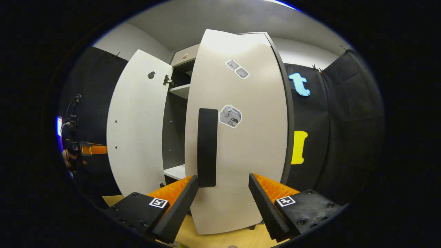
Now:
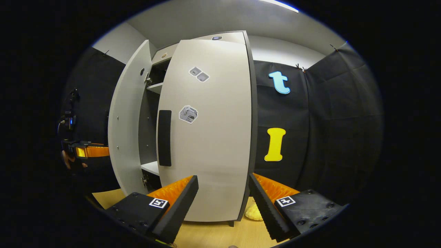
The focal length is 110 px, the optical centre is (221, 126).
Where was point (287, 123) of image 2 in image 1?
[309, 125]
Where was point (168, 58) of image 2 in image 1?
[191, 59]
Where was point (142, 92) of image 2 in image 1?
[165, 95]
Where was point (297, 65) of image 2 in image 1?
[313, 66]
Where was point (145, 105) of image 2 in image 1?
[168, 109]
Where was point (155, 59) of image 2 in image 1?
[175, 61]
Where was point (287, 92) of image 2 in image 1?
[308, 94]
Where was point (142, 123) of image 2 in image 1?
[165, 127]
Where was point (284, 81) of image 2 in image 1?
[304, 83]
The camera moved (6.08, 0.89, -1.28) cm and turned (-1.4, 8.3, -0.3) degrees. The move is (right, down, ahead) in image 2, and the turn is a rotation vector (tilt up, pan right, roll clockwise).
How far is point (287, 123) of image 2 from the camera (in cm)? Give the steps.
Same point in image 1: (309, 125)
Lens distortion: too large to triangulate
Depth by eye ≈ 81.3 cm
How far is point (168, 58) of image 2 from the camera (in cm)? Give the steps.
Same point in image 1: (191, 59)
Lens distortion: too large to triangulate
Depth by eye ≈ 39.9 cm
